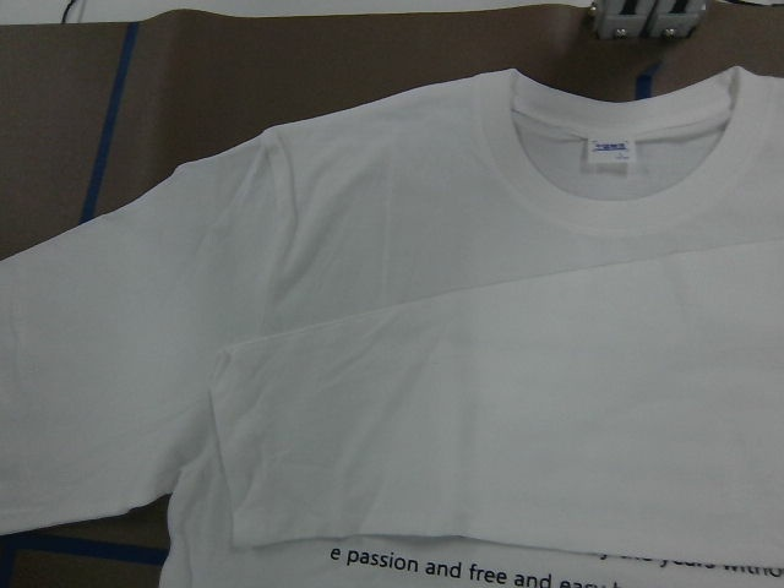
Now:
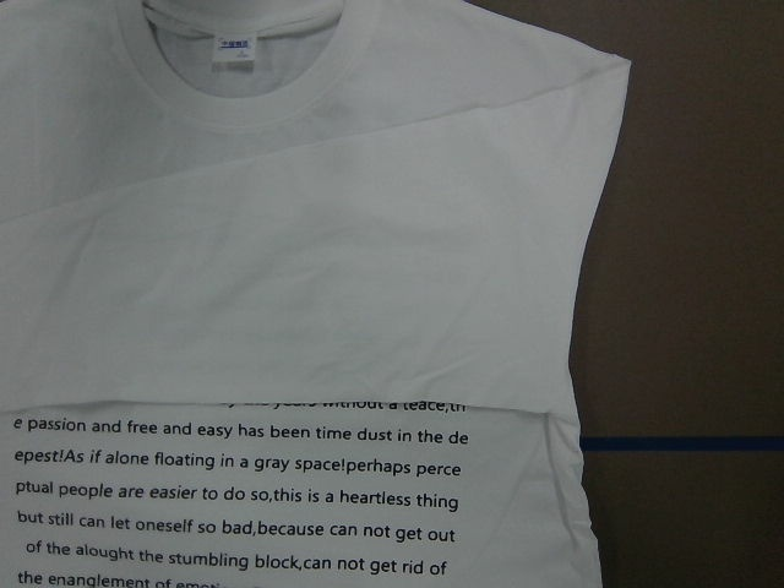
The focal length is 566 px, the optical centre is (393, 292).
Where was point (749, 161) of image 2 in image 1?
out of view
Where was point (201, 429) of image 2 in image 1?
[564, 584]
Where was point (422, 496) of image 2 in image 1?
out of view
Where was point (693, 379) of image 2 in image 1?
out of view
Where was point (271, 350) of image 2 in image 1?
[657, 494]
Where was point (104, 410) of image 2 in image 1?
[442, 549]
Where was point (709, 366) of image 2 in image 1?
out of view
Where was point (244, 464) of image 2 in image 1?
out of view
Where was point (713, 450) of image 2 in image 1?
out of view
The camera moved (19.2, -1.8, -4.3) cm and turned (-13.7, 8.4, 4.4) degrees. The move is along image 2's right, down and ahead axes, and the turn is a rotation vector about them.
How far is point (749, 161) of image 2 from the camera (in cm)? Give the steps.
In image 1: out of view, so can't triangulate
Depth ≈ 40.0 cm
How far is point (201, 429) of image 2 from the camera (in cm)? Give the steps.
In image 1: (564, 584)
Lens distortion: small
Without the rotation = (564, 584) rotated by (13.7, -8.4, -4.4) degrees = (481, 413)
Disparity in x = 481 − 201 = 280 px
Pixels from centre = 481 − 393 = 88 px
Depth = (focal length × move right − pixels from centre × move ahead) / disparity = (566 × 19.2 − 88 × (-4.3)) / 280 = (10867.2 − (-378.4)) / 280 = 11245.6 / 280 = 40.2 cm
